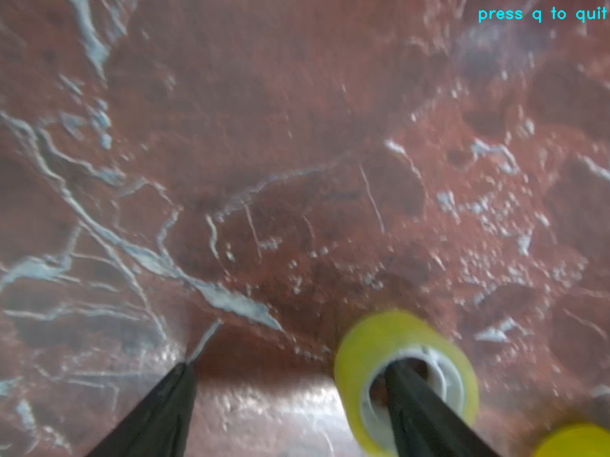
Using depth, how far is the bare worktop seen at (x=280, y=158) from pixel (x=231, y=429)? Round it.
around 4 in
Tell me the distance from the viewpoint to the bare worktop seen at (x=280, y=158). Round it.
around 4 in
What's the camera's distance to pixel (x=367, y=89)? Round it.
around 4 in
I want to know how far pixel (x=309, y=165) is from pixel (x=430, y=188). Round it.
around 2 in
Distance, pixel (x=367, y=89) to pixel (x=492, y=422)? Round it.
around 5 in
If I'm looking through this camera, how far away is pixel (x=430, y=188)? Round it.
around 4 in
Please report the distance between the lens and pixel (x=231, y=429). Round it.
around 4 in
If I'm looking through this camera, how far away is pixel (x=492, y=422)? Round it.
around 4 in
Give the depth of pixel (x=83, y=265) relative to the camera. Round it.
around 3 in
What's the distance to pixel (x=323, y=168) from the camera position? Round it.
around 4 in
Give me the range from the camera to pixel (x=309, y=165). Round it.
around 4 in
